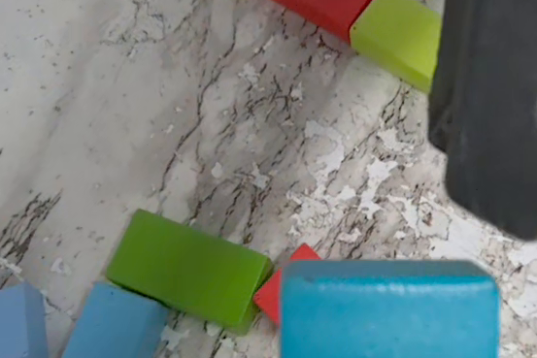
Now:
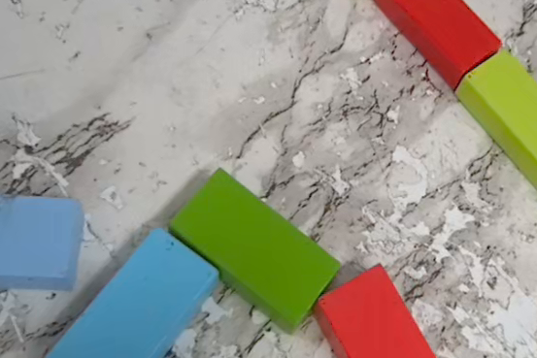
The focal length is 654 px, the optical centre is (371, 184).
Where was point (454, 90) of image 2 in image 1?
[349, 44]
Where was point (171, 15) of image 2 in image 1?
[72, 81]
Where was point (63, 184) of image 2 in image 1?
[17, 272]
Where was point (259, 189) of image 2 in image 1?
[186, 212]
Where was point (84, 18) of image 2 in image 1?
out of view
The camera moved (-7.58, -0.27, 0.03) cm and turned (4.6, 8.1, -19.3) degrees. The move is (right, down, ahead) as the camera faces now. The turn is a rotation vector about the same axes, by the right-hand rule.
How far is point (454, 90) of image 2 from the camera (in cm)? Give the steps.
Match in image 1: (349, 44)
Lens distortion: small, but non-square pixels can throw off triangulation
Depth by eye ≈ 30.9 cm
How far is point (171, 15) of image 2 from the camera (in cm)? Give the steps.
Match in image 1: (72, 81)
Lens distortion: small, but non-square pixels can throw off triangulation
Depth by eye ≈ 29.6 cm
